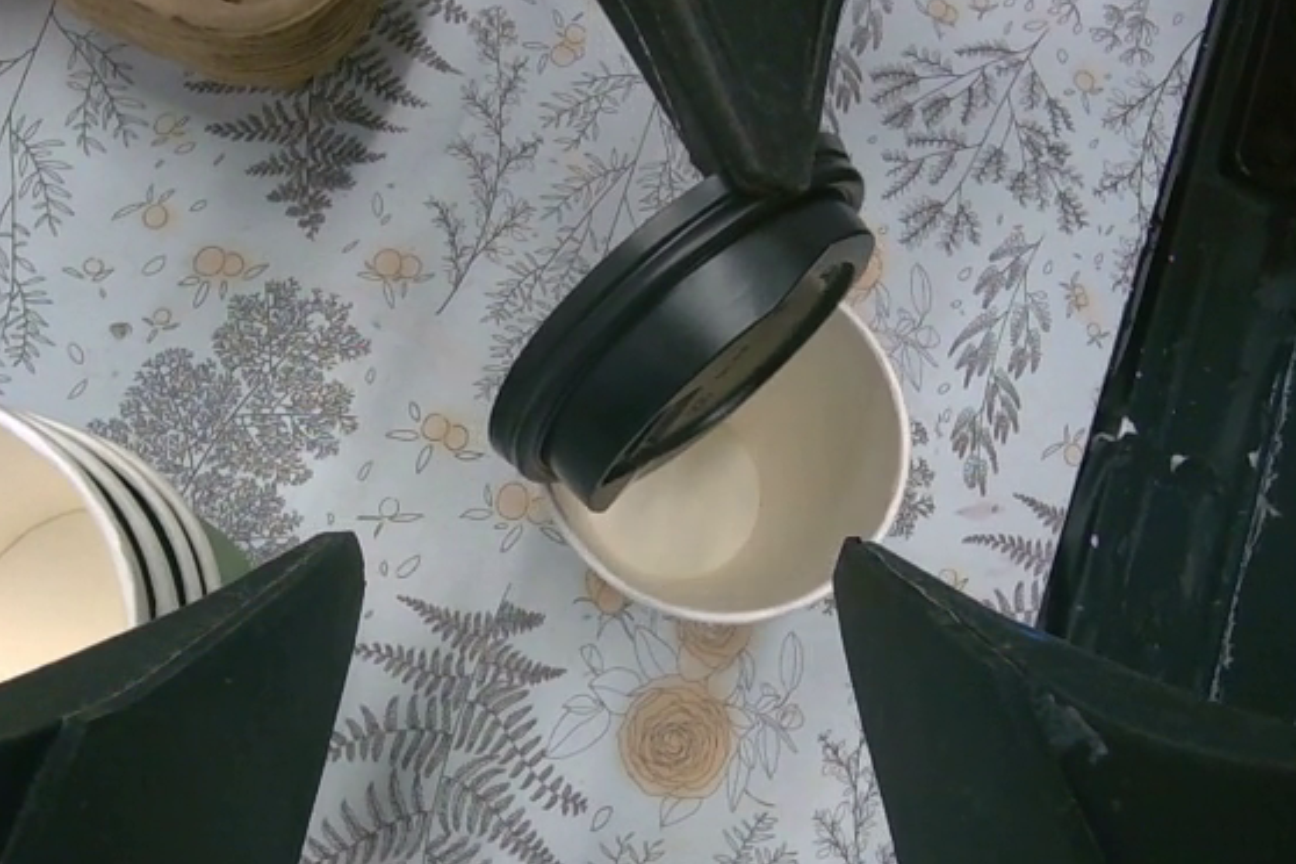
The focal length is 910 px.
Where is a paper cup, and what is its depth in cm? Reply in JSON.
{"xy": [725, 535], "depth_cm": 32.2}
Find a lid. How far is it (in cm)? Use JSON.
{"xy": [709, 296], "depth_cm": 14.8}
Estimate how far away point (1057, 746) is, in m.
0.078
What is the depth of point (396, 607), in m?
0.303
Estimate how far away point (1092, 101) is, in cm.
37.8
